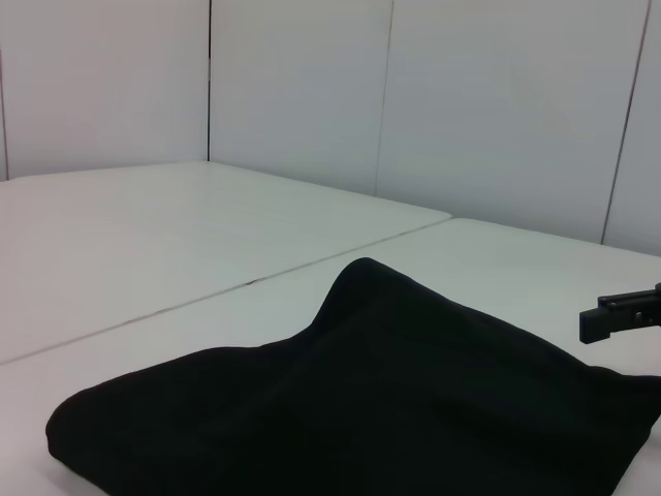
Prompt: What's the camera depth reading for the surface at (617, 118)?
Response: 84.6 cm

Prompt: I'm trying to figure out if the surface at (641, 116) or the surface at (290, 285) is closer to the camera. Which?
Response: the surface at (290, 285)

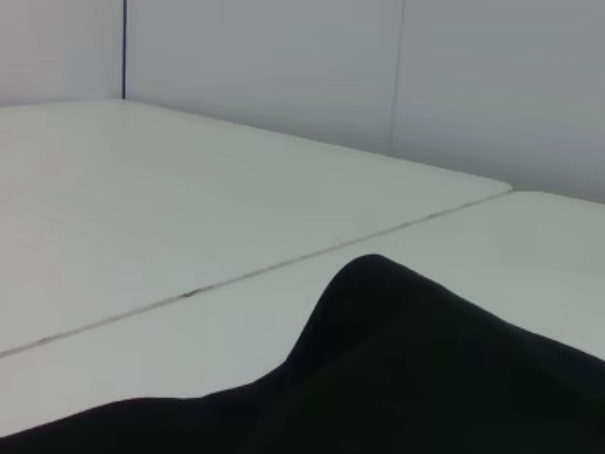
Prompt: What's the camera depth reading for the surface at (307, 136)?
Response: 113.1 cm

Prompt: I'm trying to figure out if the surface at (9, 58) or the surface at (180, 250) is closer to the camera. Which?
Response: the surface at (180, 250)

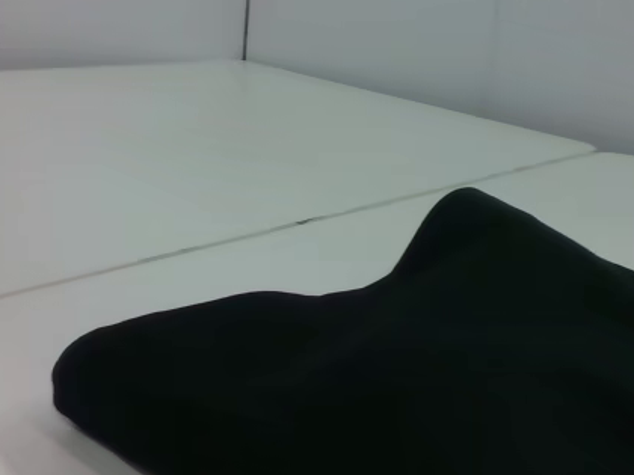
Prompt: What's the camera depth reading for the surface at (178, 424)?
Response: 34.0 cm

Prompt: I'm trying to figure out if the surface at (156, 338) or the surface at (486, 186) is closer to the camera. Which?
Response: the surface at (156, 338)

